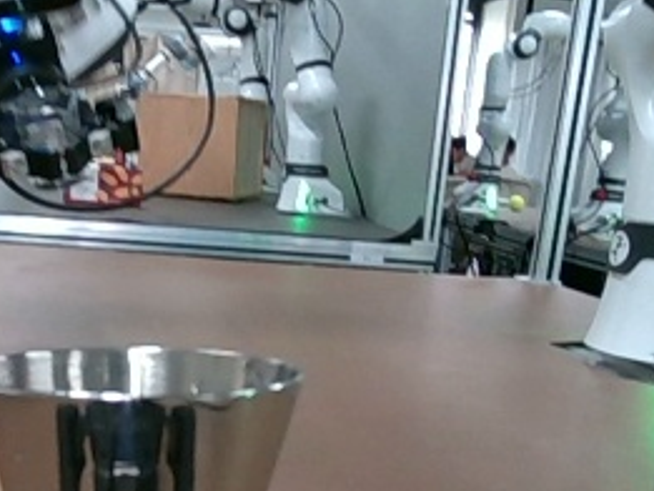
Work out how far the spot at pixel x=537, y=326 is from the camera's viewpoint. Give it in cm. Reply in plain English. Looking through the camera, the spot at pixel x=537, y=326 is about 126.9 centimeters away.
In terms of distance from the camera, does the spot at pixel x=650, y=387 exceed the shiny metal jigger at pixel x=129, y=484? Write 1 for yes and 0 for no. 1
what is distance of the spot at pixel x=527, y=397 to the camera
Give it in cm. Reply in plain English. The spot at pixel x=527, y=397 has a depth from the camera of 87.1 centimeters.
Calculate the distance from the spot at pixel x=537, y=326 to the shiny metal jigger at pixel x=129, y=484. Give it in cm. Reply in plain English. As the crow flies, the spot at pixel x=537, y=326 to the shiny metal jigger at pixel x=129, y=484 is 119.9 centimeters.
For the spot at pixel x=181, y=389 and the spot at pixel x=194, y=472, whose distance to the camera is larger? Reply in plain English. Between the spot at pixel x=181, y=389 and the spot at pixel x=194, y=472, the greater distance from the camera belongs to the spot at pixel x=181, y=389.
Which one's further back, the spot at pixel x=522, y=407 or the spot at pixel x=560, y=144? Reply in plain English. In terms of distance to the camera, between the spot at pixel x=522, y=407 and the spot at pixel x=560, y=144 the larger belongs to the spot at pixel x=560, y=144.
